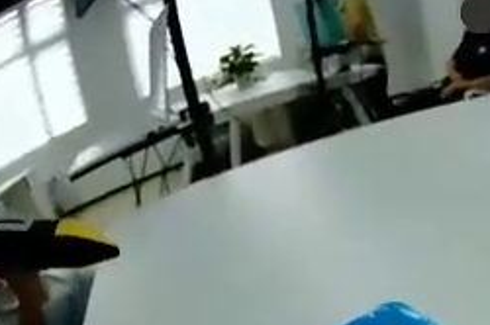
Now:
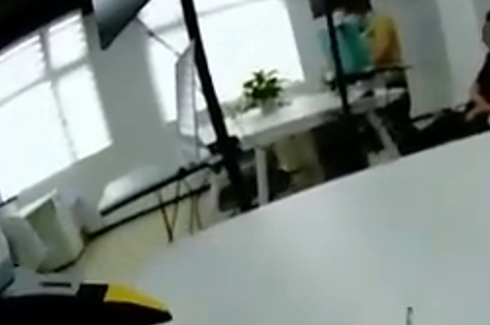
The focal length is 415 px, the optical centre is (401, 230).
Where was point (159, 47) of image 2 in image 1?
[136, 19]
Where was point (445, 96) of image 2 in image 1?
[423, 76]
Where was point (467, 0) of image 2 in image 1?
out of view
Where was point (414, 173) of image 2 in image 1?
[387, 138]
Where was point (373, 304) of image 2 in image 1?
[336, 258]
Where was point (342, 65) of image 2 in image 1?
[317, 38]
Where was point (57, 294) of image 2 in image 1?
[10, 230]
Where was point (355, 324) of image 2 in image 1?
[317, 276]
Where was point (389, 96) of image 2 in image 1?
[364, 72]
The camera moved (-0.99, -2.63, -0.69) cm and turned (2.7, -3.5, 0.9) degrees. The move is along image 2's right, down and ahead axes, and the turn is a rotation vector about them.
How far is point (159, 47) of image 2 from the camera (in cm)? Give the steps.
Same point in image 1: (136, 19)
Lens distortion: too large to triangulate
Estimated depth ≈ 319.9 cm
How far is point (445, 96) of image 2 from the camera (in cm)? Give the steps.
Same point in image 1: (423, 76)
Lens distortion: too large to triangulate
Estimated depth ≈ 445.1 cm
